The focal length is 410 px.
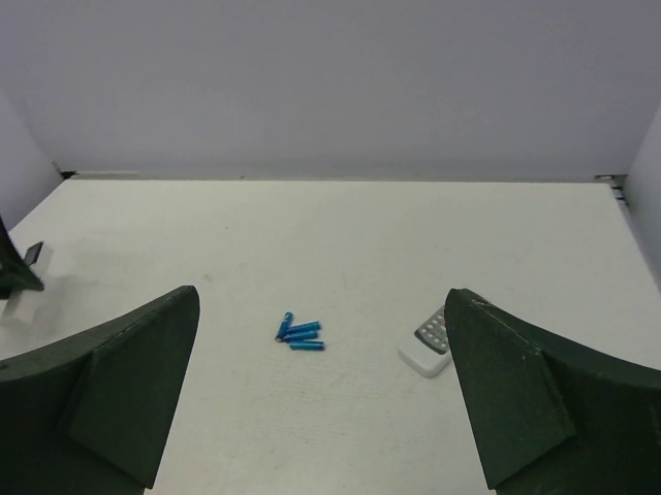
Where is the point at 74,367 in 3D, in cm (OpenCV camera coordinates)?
(-4.9, 2.3, 7.7)

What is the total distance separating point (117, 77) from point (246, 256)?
0.43 m

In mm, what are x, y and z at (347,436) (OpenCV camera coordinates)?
(20, 200, 425)

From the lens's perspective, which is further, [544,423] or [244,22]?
[244,22]

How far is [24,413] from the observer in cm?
6.4

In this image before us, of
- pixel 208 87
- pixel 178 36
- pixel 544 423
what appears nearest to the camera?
pixel 544 423

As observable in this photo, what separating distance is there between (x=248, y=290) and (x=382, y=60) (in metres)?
0.41

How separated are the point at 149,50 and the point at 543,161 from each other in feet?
2.31

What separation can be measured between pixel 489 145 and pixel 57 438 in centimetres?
73.0

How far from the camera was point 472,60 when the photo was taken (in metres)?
0.60

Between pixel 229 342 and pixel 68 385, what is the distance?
1.564 ft

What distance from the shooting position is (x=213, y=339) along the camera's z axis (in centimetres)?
53.9

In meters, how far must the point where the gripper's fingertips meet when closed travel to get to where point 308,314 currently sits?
0.41

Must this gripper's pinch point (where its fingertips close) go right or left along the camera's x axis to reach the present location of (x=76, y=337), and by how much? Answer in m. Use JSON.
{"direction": "left", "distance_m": 0.056}

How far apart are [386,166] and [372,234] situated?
18.2 centimetres

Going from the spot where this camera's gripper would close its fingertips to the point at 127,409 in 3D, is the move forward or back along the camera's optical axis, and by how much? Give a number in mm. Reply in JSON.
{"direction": "back", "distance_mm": 53}

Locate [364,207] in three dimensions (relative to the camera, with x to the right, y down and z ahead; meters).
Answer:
(0.061, -0.066, 0.698)

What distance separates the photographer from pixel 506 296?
0.53 meters

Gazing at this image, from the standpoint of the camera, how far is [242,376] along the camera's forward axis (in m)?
0.49

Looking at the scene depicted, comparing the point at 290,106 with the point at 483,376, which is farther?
the point at 290,106

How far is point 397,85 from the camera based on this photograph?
652 millimetres

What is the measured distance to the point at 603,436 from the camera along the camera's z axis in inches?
2.56

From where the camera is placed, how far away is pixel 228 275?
2.045ft

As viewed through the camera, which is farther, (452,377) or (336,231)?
(336,231)

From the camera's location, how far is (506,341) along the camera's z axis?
9.9 centimetres

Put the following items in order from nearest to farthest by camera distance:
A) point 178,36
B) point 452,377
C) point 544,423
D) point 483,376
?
1. point 544,423
2. point 483,376
3. point 452,377
4. point 178,36

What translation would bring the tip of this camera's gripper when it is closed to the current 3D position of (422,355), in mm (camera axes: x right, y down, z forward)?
(111, 107, 316)
